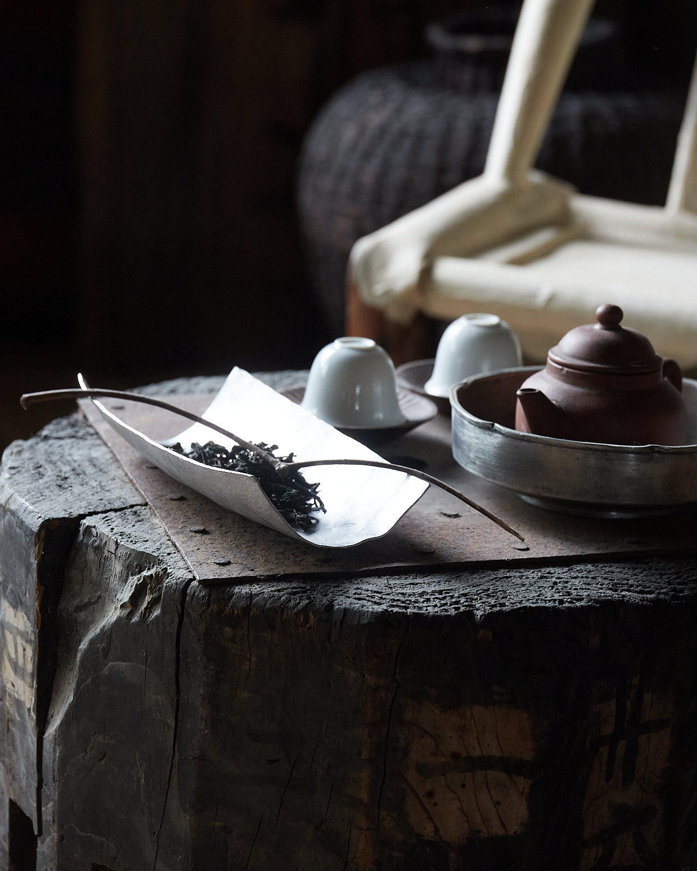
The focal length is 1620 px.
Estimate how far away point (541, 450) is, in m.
0.891
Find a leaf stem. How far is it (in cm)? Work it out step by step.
Location: (253, 447)
Endpoints: (23, 394), (521, 538)
Apparent size = √((521 − 23)² + (538 − 394)²) = 518 px
Physical size ≈ 28.8 cm
Distance from the camera = focal length × physical size / apparent size = 1620 × 28.8 / 518 = 90.1 cm
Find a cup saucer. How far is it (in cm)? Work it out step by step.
Location: (384, 435)
Endpoints: (281, 394), (433, 417)
Apparent size = √((433 − 281)² + (417 − 394)²) = 154 px
Physical size ≈ 9.9 cm
Distance from the camera = focal length × physical size / apparent size = 1620 × 9.9 / 154 = 104.1 cm
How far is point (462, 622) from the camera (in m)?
0.823
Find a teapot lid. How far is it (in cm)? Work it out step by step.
Location: (606, 346)
Endpoints: (555, 345), (661, 358)
Apparent size = √((661 − 555)² + (358 − 345)²) = 107 px
Physical size ≈ 6.1 cm
Distance from the camera = focal length × physical size / apparent size = 1620 × 6.1 / 107 = 92.4 cm
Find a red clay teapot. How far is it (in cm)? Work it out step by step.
Location: (605, 389)
Endpoints: (521, 386), (679, 390)
Apparent size = √((679 − 521)² + (390 − 386)²) = 158 px
Physical size ≈ 8.9 cm
Distance from the camera = focal length × physical size / apparent size = 1620 × 8.9 / 158 = 91.3 cm
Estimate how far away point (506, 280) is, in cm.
140.0
